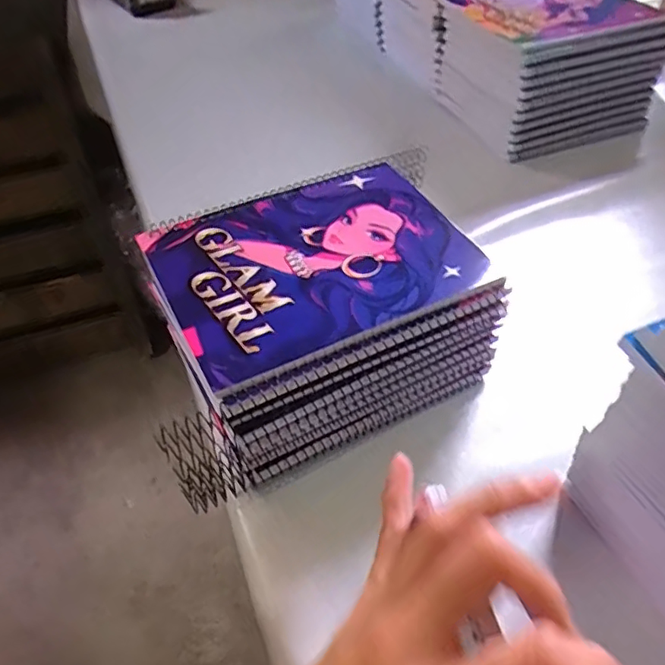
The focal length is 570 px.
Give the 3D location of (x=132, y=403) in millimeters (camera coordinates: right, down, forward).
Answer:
(-498, 177, 1414)

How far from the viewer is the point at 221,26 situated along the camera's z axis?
884mm

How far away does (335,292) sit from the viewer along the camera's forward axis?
1.139 ft

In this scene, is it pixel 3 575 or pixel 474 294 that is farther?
pixel 3 575

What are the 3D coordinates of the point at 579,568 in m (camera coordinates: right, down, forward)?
(0.147, 0.140, 0.337)

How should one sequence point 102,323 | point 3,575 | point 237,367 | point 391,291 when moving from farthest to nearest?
point 102,323, point 3,575, point 391,291, point 237,367

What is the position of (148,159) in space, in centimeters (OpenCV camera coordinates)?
(-33.4, -31.4, 103.1)

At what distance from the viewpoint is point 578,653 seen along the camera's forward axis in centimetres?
15.6

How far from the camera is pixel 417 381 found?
381mm

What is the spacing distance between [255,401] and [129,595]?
0.899 metres

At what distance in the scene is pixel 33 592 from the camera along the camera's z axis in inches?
42.06

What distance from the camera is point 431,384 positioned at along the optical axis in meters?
0.394

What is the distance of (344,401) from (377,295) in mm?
68

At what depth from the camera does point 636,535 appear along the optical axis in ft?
1.068

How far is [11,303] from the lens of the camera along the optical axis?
133.2cm

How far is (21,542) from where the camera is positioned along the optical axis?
3.718 feet

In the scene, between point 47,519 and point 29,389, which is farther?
point 29,389

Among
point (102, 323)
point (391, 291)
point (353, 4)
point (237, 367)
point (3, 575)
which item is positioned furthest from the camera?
point (102, 323)

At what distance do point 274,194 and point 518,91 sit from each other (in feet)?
1.026

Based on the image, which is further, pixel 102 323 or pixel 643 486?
pixel 102 323

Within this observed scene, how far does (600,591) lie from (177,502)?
1025 millimetres

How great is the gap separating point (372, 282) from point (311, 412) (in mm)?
89

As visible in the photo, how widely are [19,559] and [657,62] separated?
4.304 feet
